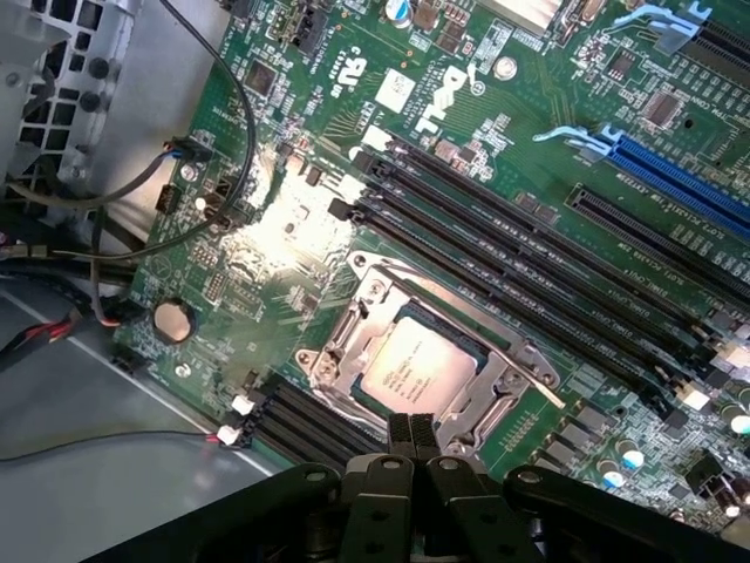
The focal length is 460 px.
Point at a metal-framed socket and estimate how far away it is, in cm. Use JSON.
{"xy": [352, 307], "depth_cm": 19.9}
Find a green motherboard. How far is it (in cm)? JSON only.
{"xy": [492, 129], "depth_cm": 17.3}
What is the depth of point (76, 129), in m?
0.23
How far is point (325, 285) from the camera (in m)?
0.21
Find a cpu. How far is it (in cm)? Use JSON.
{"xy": [416, 364], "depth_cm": 19.6}
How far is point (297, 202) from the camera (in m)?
0.20
